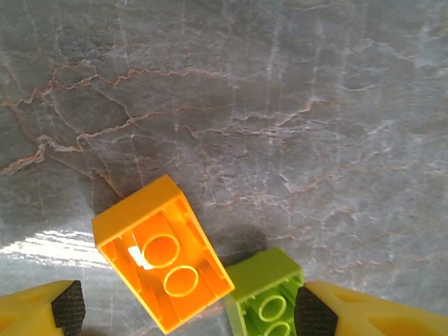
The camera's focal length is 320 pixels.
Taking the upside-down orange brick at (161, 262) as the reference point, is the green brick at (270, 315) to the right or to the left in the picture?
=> Right
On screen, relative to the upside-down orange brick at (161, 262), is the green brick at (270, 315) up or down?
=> Down
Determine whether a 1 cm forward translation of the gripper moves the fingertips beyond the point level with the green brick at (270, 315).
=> No
